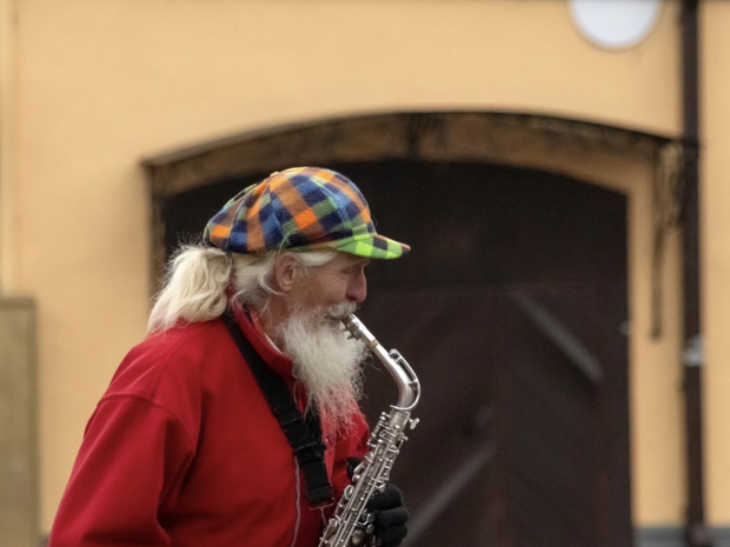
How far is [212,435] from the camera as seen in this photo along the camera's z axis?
4.10 m

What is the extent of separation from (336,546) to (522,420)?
34.5 feet

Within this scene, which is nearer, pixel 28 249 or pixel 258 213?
pixel 258 213

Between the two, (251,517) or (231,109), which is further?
(231,109)

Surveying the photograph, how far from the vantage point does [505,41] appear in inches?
574

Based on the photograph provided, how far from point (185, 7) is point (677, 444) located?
159 inches

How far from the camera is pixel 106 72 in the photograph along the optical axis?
1419 cm

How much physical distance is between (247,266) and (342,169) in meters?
10.3

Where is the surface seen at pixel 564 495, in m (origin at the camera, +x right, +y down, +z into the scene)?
(1.25, 1.40, 14.69)

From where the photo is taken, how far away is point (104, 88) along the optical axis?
14.2m

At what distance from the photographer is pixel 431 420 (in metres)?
14.6

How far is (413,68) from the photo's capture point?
14498 millimetres

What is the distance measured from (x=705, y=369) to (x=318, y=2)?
330 centimetres

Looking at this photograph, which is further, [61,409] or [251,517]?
[61,409]

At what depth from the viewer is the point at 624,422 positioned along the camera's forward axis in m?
14.7

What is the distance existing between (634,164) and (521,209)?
0.77 metres

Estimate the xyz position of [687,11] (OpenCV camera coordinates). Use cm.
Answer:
(200, -163, 1458)

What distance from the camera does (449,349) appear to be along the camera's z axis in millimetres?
14607

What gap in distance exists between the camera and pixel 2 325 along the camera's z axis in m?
13.7

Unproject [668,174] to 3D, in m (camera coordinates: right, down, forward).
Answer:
(1.88, -0.61, 14.52)

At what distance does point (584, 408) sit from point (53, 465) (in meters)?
3.30
